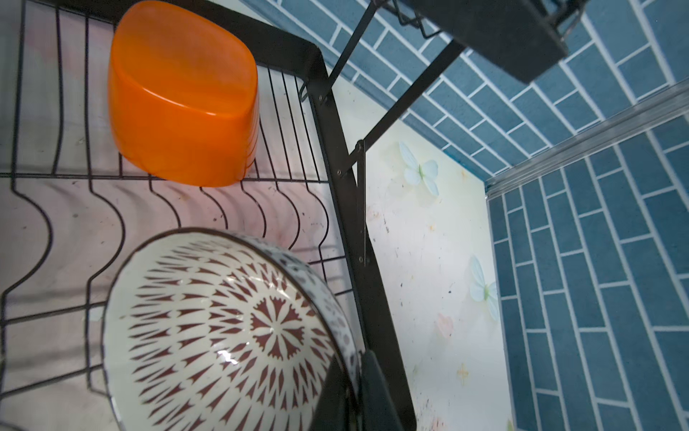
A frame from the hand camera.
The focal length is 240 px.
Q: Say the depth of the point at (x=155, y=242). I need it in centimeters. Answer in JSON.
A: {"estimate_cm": 9.5}
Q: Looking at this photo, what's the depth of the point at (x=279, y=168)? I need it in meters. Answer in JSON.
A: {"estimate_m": 0.283}
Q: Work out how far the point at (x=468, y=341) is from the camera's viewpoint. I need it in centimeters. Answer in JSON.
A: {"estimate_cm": 38.3}
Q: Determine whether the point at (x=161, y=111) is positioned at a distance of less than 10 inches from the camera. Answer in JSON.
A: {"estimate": true}
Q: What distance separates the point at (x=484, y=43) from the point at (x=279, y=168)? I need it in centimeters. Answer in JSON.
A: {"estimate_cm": 23.2}
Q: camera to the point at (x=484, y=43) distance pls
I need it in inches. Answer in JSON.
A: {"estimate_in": 3.7}
